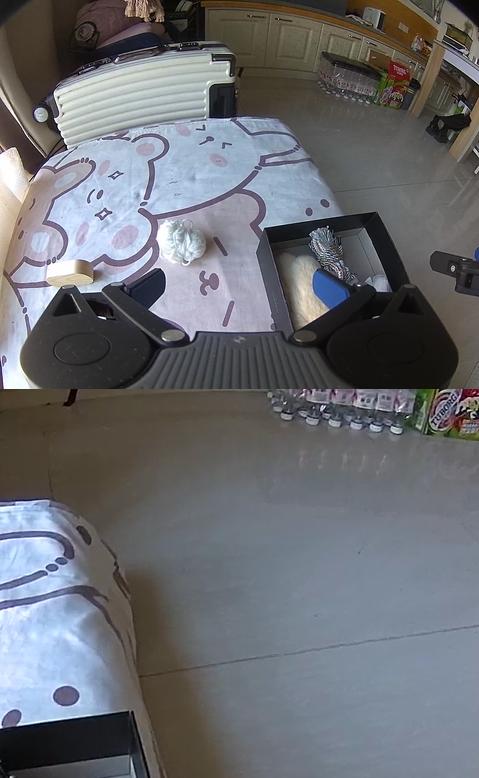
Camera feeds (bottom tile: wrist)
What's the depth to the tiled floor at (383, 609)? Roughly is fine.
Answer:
About 31 inches
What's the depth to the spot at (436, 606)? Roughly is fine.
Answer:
About 32 inches
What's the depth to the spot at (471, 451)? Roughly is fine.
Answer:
About 56 inches
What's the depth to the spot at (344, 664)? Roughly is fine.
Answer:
About 27 inches
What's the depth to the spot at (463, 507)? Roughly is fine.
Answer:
About 44 inches
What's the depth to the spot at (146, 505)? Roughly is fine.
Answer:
About 37 inches
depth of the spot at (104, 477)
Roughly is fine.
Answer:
About 40 inches
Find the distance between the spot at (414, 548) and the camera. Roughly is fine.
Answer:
About 37 inches
